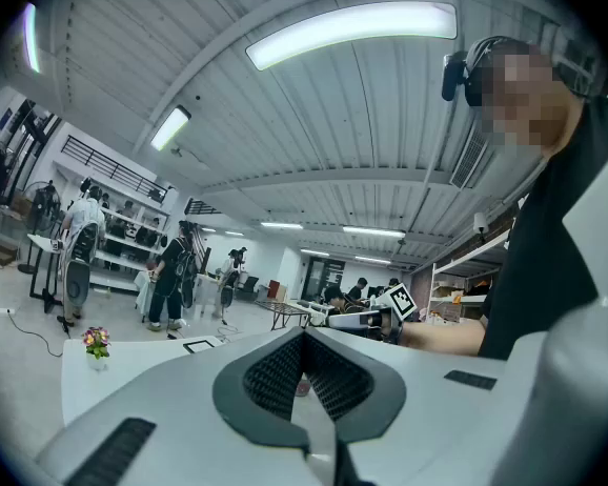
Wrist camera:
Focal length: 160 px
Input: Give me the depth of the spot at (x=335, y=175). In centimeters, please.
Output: I'd estimate 214.0cm.
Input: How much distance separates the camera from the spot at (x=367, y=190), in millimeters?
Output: Close to 2472mm.
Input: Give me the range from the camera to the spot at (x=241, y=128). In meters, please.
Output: Somewhere near 1.765m.
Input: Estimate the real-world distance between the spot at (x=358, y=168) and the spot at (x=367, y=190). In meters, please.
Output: It's about 0.564m.
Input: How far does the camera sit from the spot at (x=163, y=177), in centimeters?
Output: Roughly 287.3cm.
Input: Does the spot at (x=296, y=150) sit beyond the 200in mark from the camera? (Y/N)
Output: N
